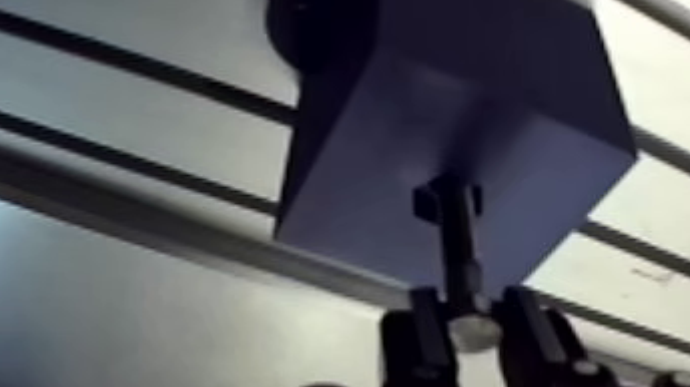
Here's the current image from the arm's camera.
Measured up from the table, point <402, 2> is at 1.7 in.
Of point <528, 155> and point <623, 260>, point <528, 155> is higher.
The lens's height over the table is 8.3 in.
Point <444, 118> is 2.6 in above the table.
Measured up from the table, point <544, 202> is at 2.6 in.
